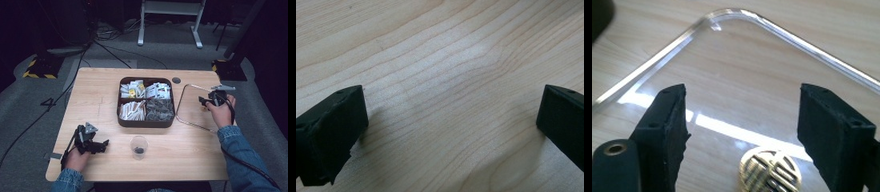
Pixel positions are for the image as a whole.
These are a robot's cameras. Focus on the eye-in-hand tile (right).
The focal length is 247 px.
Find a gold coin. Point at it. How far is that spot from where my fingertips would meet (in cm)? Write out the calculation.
Where the fingertips would meet: pixel (741, 98), depth ≈ 11.2 cm
Gold coin: pixel (771, 178), depth ≈ 13.5 cm
Ahead = object depth − fingertip depth = 13.5 − 11.2 = 2.3 cm
Right of the fingertips ≈ 1.9 cm
Down from the fingertips ≈ 4.6 cm
Distance = √(ahead² + right² + down²) = √(2.3² + 1.9² + 4.6²) = 5.5 cm
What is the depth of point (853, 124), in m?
0.070
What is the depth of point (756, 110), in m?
0.187
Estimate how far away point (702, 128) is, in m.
0.177
